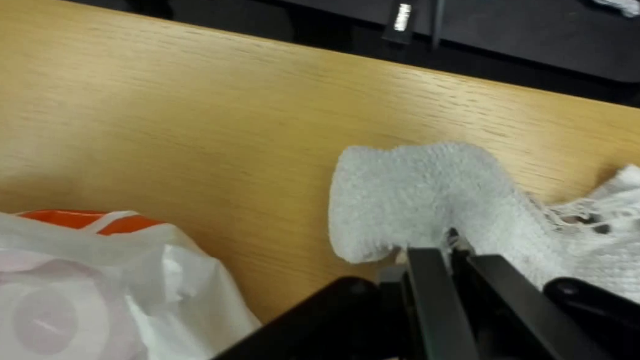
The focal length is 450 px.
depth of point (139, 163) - 0.316 metres
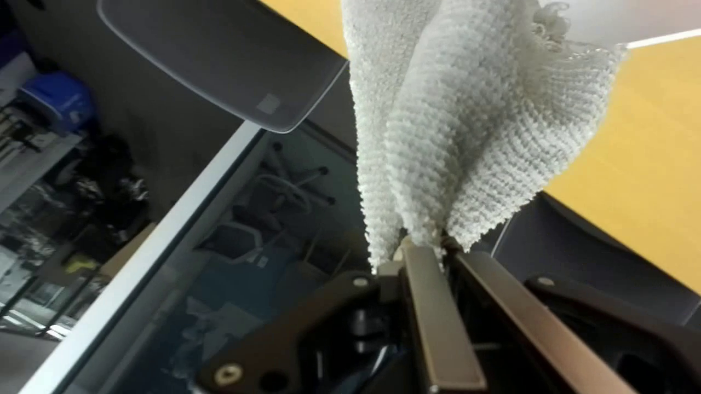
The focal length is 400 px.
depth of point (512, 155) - 0.149 metres
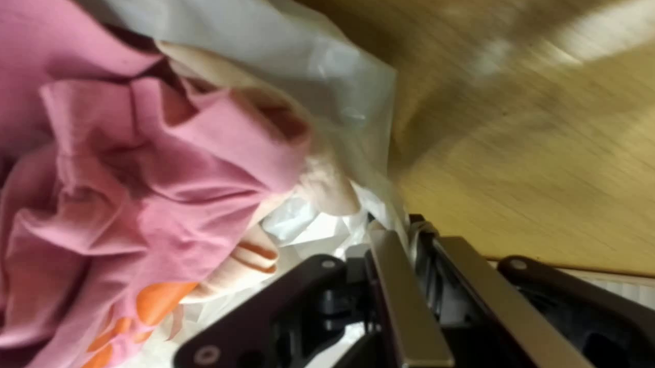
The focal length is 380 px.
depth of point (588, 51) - 0.106 metres
